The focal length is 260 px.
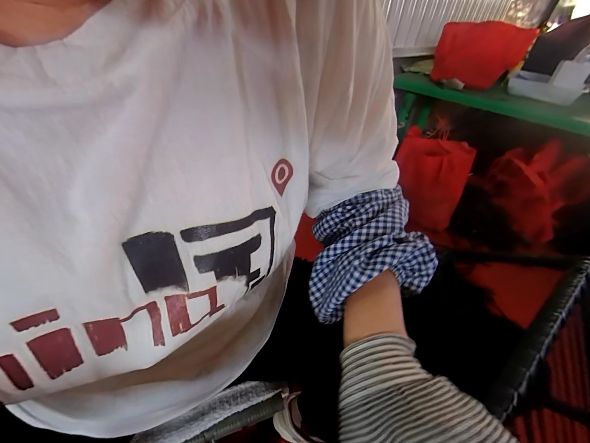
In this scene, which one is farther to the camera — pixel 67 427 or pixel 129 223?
pixel 67 427

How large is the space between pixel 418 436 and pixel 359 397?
0.046 m

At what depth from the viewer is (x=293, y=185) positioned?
215 mm

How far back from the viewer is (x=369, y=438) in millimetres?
168

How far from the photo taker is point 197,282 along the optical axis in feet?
0.608

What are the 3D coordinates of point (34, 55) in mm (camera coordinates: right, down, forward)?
(-115, -73, 116)

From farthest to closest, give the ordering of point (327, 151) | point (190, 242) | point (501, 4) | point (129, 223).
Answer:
point (501, 4)
point (327, 151)
point (190, 242)
point (129, 223)

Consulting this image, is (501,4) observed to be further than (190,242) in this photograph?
Yes

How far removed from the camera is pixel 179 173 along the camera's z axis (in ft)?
0.530

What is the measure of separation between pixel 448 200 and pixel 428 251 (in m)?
0.884

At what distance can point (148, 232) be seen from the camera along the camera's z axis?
16.3 centimetres

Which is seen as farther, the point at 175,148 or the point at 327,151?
the point at 327,151

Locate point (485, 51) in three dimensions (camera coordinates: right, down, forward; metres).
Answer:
(0.794, -0.708, 1.092)

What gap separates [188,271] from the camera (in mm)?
182

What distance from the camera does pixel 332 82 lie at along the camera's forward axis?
18.9cm

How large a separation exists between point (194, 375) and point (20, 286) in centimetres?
16.7

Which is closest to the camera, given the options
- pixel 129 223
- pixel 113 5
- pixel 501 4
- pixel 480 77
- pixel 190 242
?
pixel 113 5

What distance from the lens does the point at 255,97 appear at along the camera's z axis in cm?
16.9

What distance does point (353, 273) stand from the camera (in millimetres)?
244

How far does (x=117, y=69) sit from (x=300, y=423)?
23.77 inches

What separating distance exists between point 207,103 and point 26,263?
0.400ft

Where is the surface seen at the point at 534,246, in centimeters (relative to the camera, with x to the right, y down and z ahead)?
(95.6, 10.0, 104.5)

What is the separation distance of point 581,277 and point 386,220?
246mm
